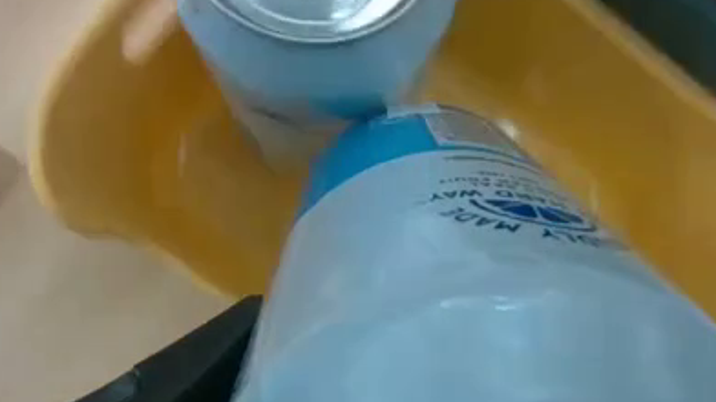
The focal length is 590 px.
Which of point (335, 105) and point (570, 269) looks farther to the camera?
point (335, 105)

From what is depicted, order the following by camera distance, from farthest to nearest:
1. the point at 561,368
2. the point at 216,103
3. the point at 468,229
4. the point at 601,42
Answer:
1. the point at 216,103
2. the point at 601,42
3. the point at 468,229
4. the point at 561,368

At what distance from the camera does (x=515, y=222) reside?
82 mm

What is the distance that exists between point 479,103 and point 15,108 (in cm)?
18.4

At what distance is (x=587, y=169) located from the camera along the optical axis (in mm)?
249

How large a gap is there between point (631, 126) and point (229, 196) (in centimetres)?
15.6

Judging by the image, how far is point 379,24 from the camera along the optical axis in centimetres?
12.2

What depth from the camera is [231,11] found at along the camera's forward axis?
12.1 centimetres

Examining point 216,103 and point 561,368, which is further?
point 216,103

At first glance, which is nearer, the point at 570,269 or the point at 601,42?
the point at 570,269

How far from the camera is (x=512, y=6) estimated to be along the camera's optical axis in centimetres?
19.6

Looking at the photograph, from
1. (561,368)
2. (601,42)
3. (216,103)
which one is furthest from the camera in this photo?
(216,103)

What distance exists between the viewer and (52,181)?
0.165m

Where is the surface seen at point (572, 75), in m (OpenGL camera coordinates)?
(0.077, 0.045, -0.208)

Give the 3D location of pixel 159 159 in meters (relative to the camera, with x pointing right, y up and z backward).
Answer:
(-0.075, 0.016, -0.234)

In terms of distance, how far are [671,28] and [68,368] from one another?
0.853 ft

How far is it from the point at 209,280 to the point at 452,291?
15.3cm

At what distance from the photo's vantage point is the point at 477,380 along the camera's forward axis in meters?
0.060

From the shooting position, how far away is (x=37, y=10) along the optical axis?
0.240m

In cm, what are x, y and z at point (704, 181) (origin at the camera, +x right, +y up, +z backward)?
(12.3, 0.7, -20.0)

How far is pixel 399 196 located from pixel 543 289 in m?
0.032

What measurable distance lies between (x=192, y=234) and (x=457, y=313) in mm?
188

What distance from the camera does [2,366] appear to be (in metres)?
0.232
